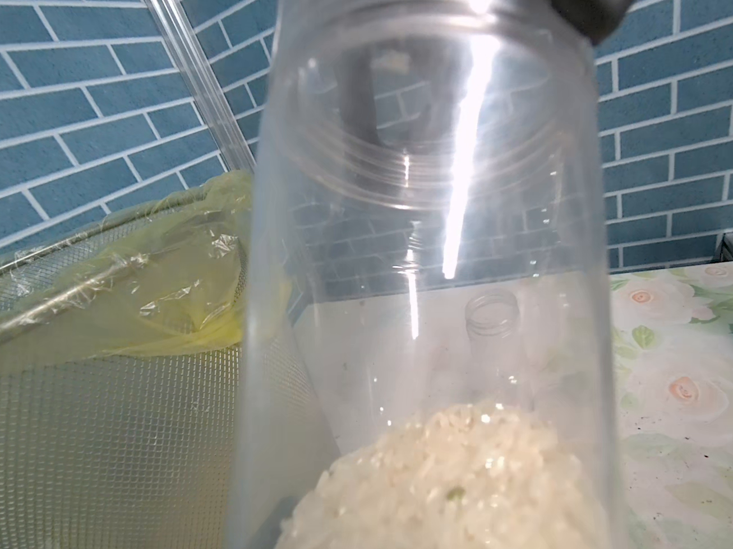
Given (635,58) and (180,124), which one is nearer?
(635,58)

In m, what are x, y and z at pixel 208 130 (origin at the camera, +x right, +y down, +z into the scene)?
(-0.259, -0.226, 0.685)

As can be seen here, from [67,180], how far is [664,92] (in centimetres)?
73.7

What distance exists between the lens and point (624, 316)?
0.426m

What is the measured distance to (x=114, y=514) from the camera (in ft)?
0.767

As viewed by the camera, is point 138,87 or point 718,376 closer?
point 718,376

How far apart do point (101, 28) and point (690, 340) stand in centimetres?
81.4

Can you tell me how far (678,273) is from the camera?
45.1 centimetres

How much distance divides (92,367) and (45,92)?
0.451m

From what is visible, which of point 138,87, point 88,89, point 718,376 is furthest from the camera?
point 138,87

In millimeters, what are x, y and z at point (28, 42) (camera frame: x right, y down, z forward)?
(-376, -248, 495)

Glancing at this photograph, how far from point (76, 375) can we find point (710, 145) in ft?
2.154

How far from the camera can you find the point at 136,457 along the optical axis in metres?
0.227

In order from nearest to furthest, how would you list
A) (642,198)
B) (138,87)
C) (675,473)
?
(675,473) < (642,198) < (138,87)

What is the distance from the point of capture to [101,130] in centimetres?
54.8

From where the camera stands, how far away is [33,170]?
1.588ft

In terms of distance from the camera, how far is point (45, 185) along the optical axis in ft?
1.610

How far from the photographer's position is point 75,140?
1.713 ft

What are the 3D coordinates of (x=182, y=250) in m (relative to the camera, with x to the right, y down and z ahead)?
(-0.091, -0.011, 0.207)

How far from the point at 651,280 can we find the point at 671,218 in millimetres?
106

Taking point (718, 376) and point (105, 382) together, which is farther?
point (718, 376)

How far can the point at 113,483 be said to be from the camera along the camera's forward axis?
22.7 cm

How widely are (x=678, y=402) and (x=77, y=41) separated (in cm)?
78.7
